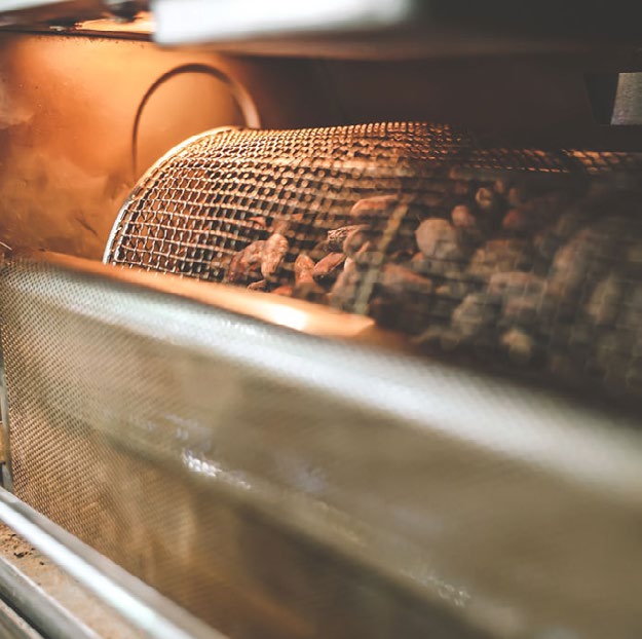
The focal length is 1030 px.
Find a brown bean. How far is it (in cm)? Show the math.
Location: (404, 282)
Opposite edges: (379, 275), (431, 290)
Size in pixels = √((431 - 379)² + (290 - 275)²) = 54 px
Actual size ≈ 2.0 cm
Distance from the camera = focal length × actual size / size in pixels = 1030 × 2.0 / 54 = 38.1 cm
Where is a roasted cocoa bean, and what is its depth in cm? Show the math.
Location: (500, 258)
Opposite edges: (468, 265), (531, 250)
Size in pixels = √((531 - 468)² + (265 - 250)²) = 65 px
Actual size ≈ 2.3 cm
Distance from the camera = focal length × actual size / size in pixels = 1030 × 2.3 / 65 = 36.4 cm
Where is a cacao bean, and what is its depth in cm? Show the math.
Location: (273, 255)
Opposite edges: (265, 278), (279, 233)
Size in pixels = √((279 - 265)² + (278 - 233)²) = 47 px
Actual size ≈ 2.1 cm
Distance from the camera = focal length × actual size / size in pixels = 1030 × 2.1 / 47 = 46.0 cm
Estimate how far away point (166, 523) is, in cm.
38.6
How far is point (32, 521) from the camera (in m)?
0.416
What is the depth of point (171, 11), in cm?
30.3
